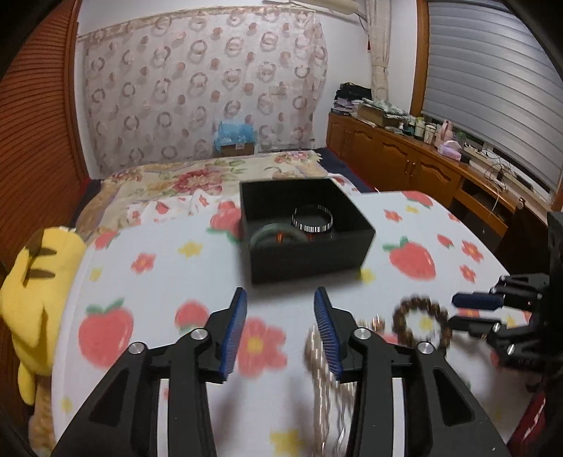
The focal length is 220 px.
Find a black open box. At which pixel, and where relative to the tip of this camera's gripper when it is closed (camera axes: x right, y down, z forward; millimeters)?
[306, 258], offset (24, -16, 74)

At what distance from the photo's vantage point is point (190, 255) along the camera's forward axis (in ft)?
0.807

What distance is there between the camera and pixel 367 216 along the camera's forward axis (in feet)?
1.081

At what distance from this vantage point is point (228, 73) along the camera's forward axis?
1.447 meters

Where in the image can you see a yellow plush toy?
(35, 292)

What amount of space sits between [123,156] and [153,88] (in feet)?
2.256

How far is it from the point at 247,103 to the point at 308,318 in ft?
6.668

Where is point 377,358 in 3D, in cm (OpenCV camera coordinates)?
(3.3, 4.1, 6.1)

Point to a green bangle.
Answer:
[270,231]

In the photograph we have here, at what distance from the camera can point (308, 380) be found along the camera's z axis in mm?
146

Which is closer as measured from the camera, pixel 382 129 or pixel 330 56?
pixel 382 129

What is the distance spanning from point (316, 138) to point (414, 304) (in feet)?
7.435

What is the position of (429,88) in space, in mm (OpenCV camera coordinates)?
(1294, -1323, 1201)

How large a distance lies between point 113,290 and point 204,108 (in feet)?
6.290

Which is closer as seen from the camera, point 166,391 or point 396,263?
point 166,391

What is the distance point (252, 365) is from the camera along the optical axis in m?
0.154

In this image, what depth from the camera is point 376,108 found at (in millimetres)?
1357

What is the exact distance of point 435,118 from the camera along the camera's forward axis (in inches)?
50.44

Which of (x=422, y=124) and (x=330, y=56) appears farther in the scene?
(x=330, y=56)

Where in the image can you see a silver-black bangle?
(312, 220)

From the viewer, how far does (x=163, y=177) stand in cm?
105.5

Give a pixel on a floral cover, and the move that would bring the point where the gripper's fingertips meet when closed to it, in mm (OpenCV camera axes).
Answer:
[197, 179], offset (-436, -344, 907)

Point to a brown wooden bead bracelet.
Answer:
(421, 322)
